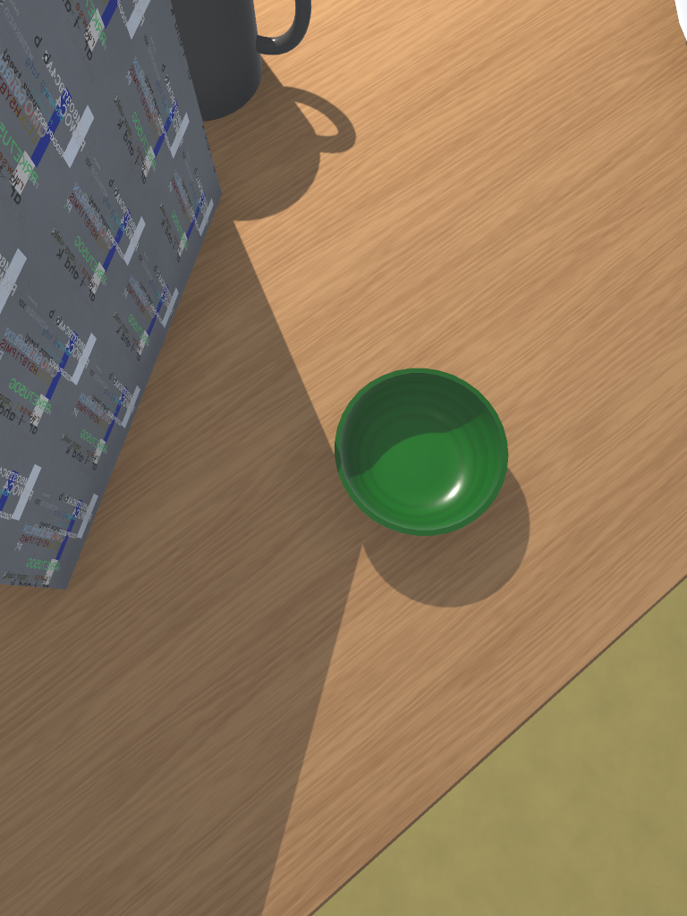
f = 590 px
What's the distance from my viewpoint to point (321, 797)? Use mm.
~295 mm.
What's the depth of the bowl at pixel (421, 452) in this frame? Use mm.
~338 mm.
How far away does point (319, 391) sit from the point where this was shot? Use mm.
~351 mm.
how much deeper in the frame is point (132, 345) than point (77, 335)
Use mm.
~56 mm.
